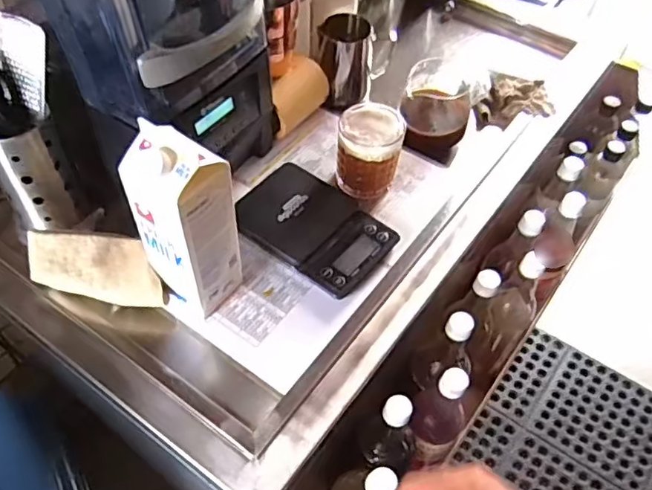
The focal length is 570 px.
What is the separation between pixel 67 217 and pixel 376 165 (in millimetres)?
386

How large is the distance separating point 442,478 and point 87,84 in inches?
20.35

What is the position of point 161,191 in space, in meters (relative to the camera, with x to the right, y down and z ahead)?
(-0.147, -0.047, 0.512)

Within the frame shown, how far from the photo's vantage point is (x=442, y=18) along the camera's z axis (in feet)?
3.614

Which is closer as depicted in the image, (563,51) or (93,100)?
(93,100)

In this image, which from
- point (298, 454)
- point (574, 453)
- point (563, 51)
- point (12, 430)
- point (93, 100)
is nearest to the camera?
point (298, 454)

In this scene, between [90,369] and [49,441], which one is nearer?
[90,369]

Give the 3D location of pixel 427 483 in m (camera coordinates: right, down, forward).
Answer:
(0.083, 0.197, 0.458)

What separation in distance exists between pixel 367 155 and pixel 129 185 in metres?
0.307

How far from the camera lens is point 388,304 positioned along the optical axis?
0.672 m

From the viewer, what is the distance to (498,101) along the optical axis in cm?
92.6

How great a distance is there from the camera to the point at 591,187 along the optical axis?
1013mm

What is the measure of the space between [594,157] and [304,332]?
2.092ft

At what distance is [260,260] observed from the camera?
0.699m

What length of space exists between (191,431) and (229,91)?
391 mm

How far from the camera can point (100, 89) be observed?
1.984 ft

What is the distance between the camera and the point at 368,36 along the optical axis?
86.3 cm

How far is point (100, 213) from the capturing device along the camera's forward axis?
28.67 inches

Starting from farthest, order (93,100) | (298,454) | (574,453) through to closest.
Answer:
(574,453) → (93,100) → (298,454)

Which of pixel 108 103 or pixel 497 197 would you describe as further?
pixel 497 197

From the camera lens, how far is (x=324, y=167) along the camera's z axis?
810mm

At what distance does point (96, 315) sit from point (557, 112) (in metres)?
0.715

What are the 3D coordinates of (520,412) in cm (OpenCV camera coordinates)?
(48.7, 42.0, 141.6)
